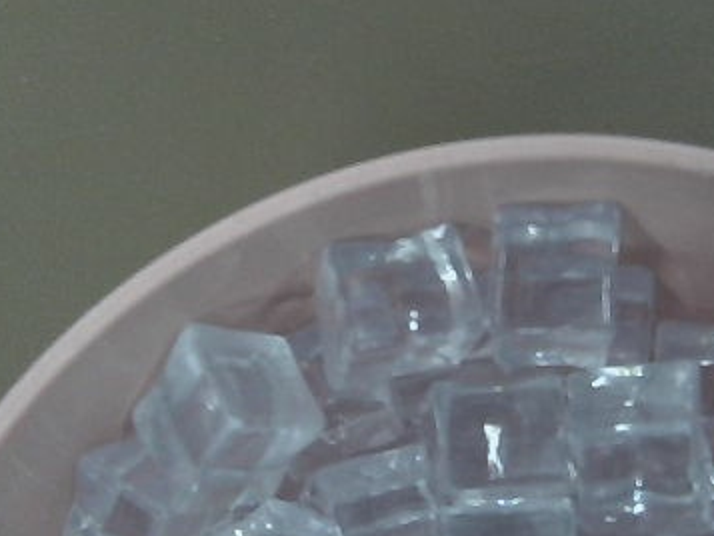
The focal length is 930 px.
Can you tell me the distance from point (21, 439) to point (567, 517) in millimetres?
89

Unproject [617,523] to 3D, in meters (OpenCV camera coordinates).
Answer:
(0.045, 0.044, 0.156)

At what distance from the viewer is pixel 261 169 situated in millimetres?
232

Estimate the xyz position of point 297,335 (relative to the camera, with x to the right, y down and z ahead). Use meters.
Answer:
(-0.010, 0.011, 0.153)

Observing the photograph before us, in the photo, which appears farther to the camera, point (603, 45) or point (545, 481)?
point (603, 45)

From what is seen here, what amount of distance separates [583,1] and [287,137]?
8.0cm

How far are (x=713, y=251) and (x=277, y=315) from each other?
0.235ft

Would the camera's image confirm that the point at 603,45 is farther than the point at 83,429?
Yes

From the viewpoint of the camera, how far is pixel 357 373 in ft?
0.50

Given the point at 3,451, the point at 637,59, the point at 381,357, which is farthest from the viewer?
the point at 637,59

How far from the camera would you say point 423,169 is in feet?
0.43

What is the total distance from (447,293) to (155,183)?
108 millimetres

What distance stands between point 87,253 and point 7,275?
0.067ft

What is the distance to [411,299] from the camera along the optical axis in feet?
0.49

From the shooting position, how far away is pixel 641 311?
160mm

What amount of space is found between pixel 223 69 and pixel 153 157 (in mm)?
28

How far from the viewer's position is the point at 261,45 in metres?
0.24

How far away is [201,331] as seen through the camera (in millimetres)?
147

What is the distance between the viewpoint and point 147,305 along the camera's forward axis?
0.13 m

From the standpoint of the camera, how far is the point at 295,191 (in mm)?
132

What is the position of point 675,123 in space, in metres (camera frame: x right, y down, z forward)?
(0.077, -0.035, 0.227)

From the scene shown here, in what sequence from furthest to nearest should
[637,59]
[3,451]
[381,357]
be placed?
[637,59] → [381,357] → [3,451]
